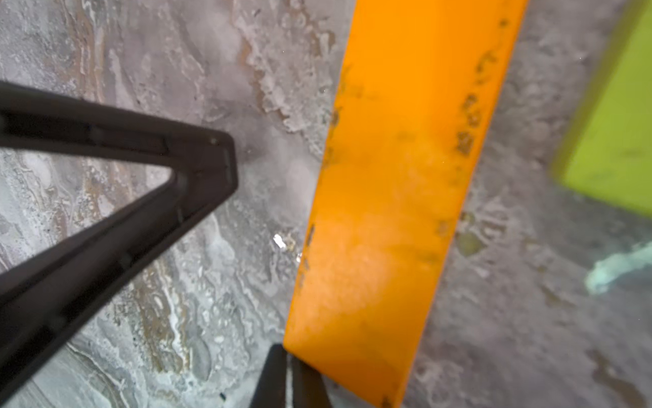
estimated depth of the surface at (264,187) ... 3.8 inches
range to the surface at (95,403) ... 6.2 inches
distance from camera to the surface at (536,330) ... 3.0 inches
